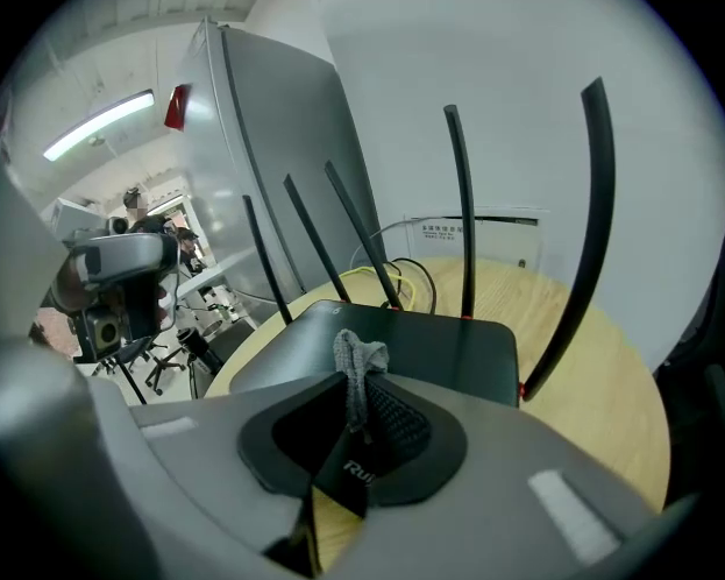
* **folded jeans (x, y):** No folded jeans in this image.
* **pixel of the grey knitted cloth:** (355, 360)
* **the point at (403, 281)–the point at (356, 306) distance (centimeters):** 13.3
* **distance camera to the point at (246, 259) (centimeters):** 43.7
